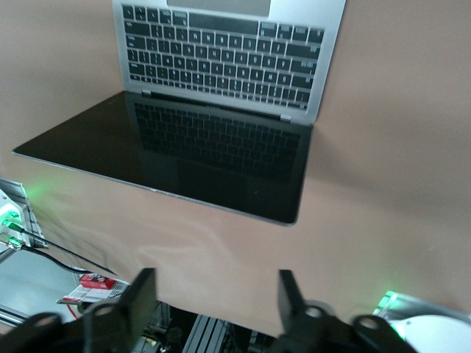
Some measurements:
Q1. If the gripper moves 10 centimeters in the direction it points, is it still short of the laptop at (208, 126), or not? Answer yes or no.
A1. Yes

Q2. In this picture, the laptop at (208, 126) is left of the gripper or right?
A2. Left.

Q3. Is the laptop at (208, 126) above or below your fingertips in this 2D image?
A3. Above.

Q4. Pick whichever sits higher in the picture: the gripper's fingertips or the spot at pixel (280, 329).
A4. The gripper's fingertips.

